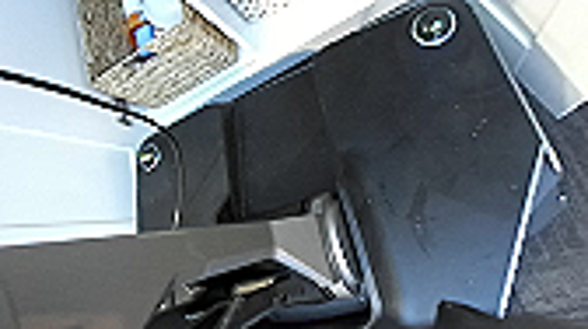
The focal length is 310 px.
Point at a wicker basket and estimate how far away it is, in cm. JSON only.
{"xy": [194, 50], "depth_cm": 69.9}
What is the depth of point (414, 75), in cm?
41.9
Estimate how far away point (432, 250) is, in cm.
36.5
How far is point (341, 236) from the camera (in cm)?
35.3
